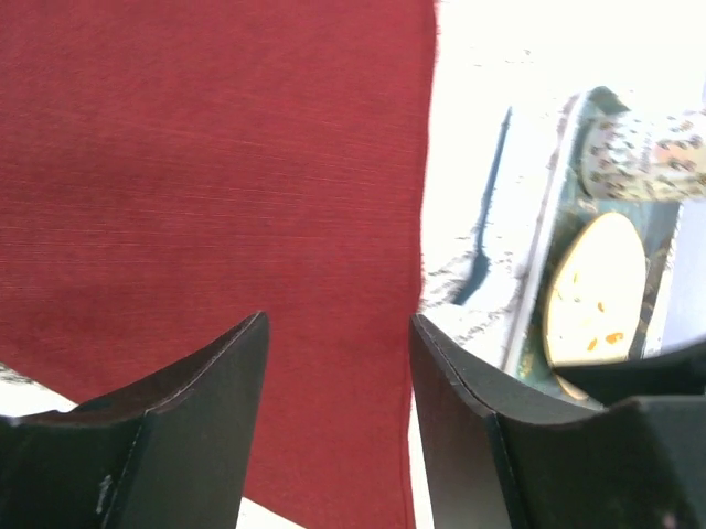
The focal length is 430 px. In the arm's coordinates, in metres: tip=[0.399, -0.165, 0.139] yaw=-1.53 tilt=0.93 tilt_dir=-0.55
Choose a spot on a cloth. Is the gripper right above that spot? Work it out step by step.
Cloth: pixel (212, 159)
Spot straight below the gripper: (221, 279)
Gap right in the image ≈ -0.002 m
Gap up in the image ≈ 0.065 m
Image right, in the arm's axes = (cos(yaw), sin(yaw)) = (cos(-1.53), sin(-1.53)) = (0.041, -0.999)
Image up, in the arm's axes = (-sin(yaw), cos(yaw)) = (0.999, 0.041)
Move = gap right * image right + gap up * image up = -0.002 * (0.041, -0.999) + 0.065 * (0.999, 0.041) = (0.065, 0.005) m
Target = tip + move = (0.399, -0.165) + (0.065, 0.005) = (0.464, -0.160) m
Distance to move = sqrt(0.065^2 + 0.005^2) = 0.065 m
Lined up (within 0.02 m)? 0.065 >= 0.02, so no
